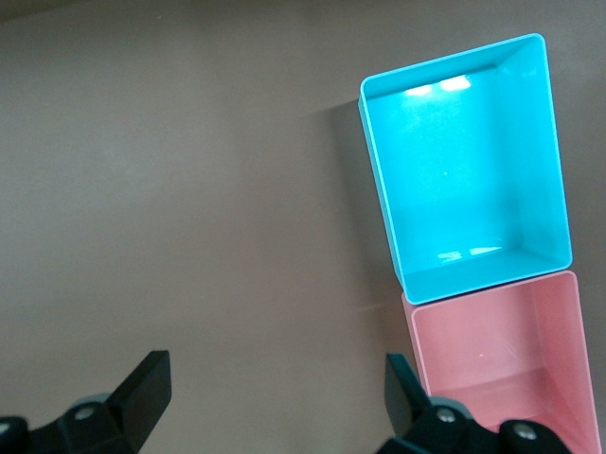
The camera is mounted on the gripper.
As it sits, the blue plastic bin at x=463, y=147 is 9 centimetres tall.
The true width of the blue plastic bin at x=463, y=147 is 25 centimetres.
